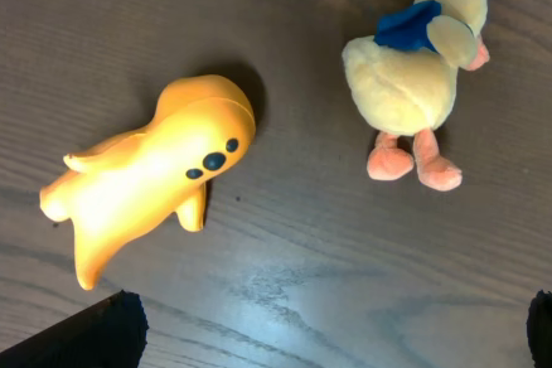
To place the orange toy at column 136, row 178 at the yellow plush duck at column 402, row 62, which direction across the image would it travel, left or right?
right
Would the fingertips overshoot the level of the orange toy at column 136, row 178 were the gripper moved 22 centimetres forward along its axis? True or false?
true
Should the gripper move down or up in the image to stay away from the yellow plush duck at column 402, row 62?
down
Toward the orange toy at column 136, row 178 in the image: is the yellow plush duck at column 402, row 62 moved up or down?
down
